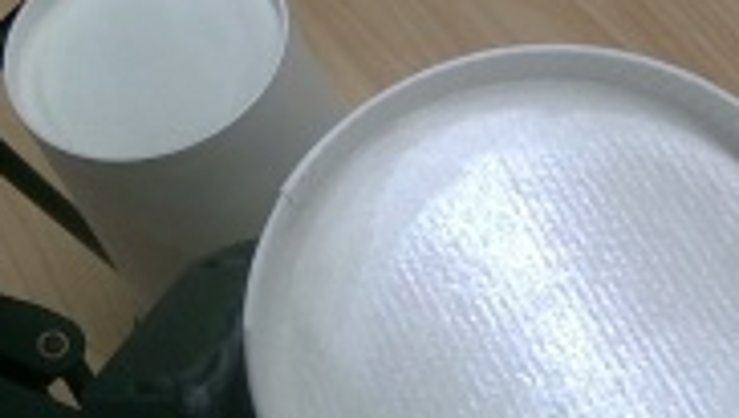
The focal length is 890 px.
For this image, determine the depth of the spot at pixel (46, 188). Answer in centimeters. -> 23.2 cm.
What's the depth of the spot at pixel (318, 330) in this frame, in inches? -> 3.0 in.
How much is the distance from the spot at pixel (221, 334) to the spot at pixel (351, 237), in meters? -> 0.014 m.
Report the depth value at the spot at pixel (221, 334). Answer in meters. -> 0.076 m.
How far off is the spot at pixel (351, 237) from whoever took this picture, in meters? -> 0.078 m.
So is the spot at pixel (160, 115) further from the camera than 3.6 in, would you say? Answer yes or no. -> Yes.
